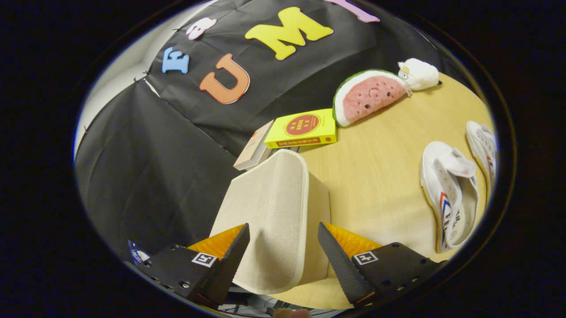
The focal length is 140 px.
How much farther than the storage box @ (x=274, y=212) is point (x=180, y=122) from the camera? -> Just about 636 millimeters.
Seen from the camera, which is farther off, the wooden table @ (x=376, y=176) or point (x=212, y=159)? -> Point (x=212, y=159).
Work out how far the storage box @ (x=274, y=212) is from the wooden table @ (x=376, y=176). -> Just about 237 millimeters.
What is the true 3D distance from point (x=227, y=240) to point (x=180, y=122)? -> They're about 1105 millimeters apart.
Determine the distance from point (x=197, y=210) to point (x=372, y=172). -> 970 millimeters
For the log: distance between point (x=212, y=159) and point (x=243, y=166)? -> The distance is about 453 millimeters.
